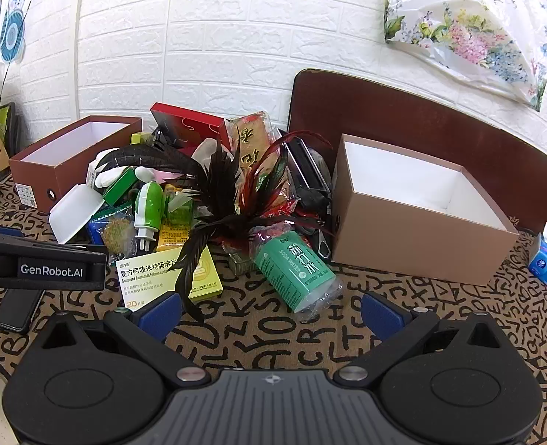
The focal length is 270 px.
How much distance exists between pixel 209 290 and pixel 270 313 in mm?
75

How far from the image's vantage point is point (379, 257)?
37.6cm

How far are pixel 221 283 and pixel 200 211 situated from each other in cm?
9.8

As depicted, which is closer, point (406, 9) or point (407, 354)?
point (407, 354)

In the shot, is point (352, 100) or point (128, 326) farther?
point (352, 100)

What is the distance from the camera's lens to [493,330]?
2.55 inches

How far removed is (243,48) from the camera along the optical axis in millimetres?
514

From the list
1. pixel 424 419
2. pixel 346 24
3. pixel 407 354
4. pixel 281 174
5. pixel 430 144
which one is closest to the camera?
pixel 424 419

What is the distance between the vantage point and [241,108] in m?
0.589

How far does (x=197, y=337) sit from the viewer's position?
268 mm

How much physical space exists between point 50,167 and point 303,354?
462 mm

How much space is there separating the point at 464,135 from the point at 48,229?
85.7cm

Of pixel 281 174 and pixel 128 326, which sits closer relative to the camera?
pixel 128 326

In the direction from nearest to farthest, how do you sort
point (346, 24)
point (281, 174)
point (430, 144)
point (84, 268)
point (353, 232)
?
point (84, 268), point (281, 174), point (353, 232), point (346, 24), point (430, 144)

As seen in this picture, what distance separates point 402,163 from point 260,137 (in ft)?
1.005

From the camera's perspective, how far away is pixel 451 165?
0.516 meters

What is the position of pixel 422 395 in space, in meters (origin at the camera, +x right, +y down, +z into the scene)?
(0.032, 0.036, 0.044)

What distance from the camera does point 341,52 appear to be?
0.488 m

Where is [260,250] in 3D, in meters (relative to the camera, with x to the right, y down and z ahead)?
(-0.015, 0.032, 0.318)

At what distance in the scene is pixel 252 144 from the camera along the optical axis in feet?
1.519

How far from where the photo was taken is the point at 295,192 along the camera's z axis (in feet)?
1.348

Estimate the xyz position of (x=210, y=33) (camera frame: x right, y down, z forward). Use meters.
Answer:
(-0.139, -0.422, 0.500)

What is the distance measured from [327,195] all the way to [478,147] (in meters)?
0.402
